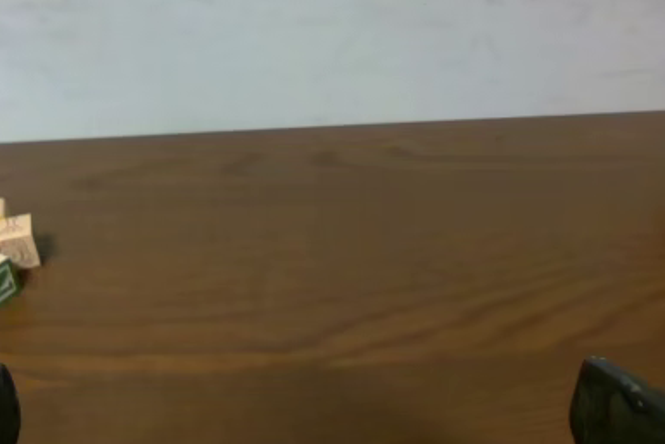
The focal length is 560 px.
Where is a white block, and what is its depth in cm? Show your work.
Location: (9, 239)
Edge pixels: (6, 218), (16, 265)
Size in the image = sqrt((16 - 6)^2 + (265 - 218)^2) = 48 px
Physical size ≈ 3.6 cm
Distance from the camera = focal length * physical size / size in the image = 560 * 3.6 / 48 = 42.0 cm
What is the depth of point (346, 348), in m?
0.336
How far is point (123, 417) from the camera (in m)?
0.295
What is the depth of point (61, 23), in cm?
53.7
